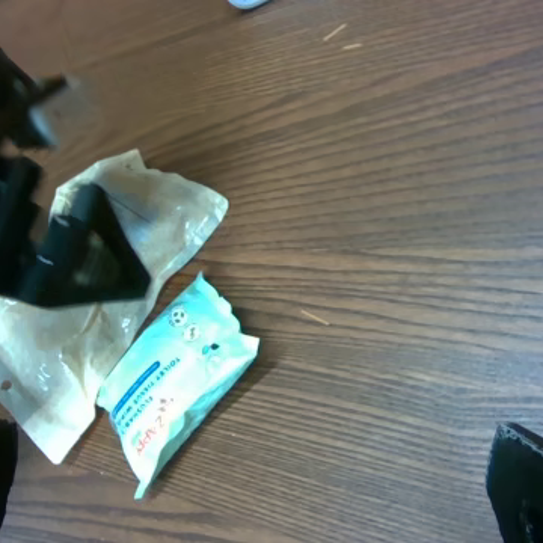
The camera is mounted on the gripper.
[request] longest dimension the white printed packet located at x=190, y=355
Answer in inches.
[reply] 4.2
